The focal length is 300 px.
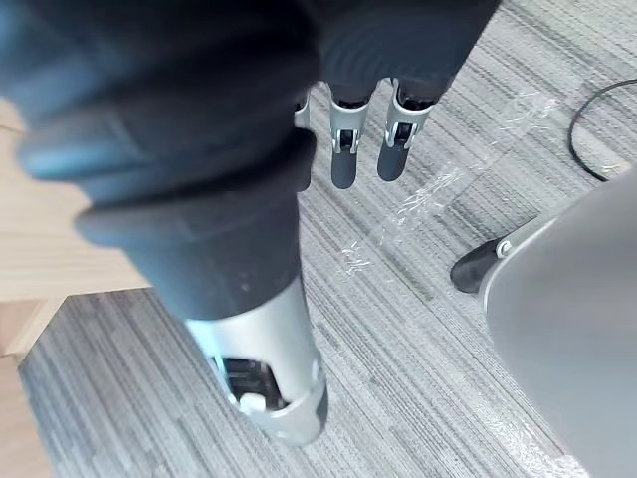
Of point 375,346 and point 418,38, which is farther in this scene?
point 375,346

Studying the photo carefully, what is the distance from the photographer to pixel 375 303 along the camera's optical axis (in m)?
0.600

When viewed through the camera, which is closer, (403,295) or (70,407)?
(403,295)

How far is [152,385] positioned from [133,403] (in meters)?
0.104

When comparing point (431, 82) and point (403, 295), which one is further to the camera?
point (403, 295)

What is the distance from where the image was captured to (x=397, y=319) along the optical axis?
1.916 feet

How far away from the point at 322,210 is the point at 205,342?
0.599 metres

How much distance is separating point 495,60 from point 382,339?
546 millimetres

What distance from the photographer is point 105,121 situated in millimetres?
37

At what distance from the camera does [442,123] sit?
0.561m

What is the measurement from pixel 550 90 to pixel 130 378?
46.91 inches

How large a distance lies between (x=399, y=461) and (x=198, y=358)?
0.514m

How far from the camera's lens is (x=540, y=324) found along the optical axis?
0.155 metres

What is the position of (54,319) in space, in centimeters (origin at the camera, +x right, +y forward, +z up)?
(-87.8, 104.4, -23.9)

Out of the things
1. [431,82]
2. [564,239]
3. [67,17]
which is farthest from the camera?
[564,239]

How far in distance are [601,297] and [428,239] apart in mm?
449

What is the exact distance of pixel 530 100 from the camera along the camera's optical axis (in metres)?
0.508

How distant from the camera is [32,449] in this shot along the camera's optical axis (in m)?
0.906

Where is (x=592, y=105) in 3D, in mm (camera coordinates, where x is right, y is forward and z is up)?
(456, 475, 232)

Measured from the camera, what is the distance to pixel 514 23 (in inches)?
20.45

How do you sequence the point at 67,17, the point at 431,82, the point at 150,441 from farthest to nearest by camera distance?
the point at 150,441, the point at 431,82, the point at 67,17

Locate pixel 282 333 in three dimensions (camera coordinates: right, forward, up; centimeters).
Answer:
(-0.5, 6.2, -1.7)

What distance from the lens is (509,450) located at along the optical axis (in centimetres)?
50.9
